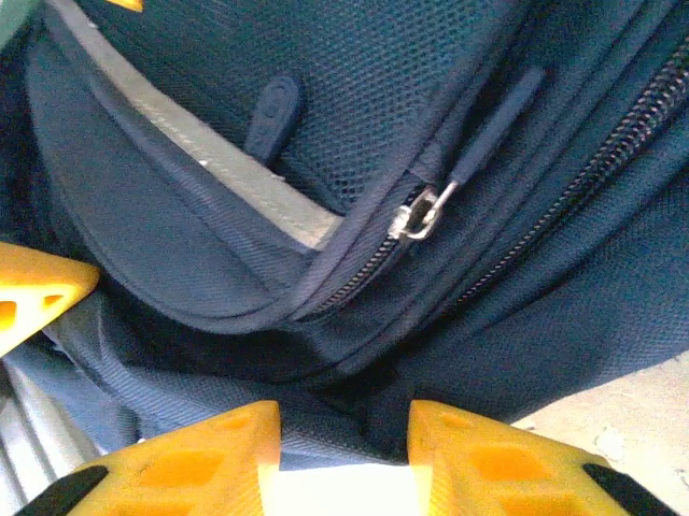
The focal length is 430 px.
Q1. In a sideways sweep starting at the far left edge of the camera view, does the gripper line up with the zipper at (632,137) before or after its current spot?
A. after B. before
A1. A

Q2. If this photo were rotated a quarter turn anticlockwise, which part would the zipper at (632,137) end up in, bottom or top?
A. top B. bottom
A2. A

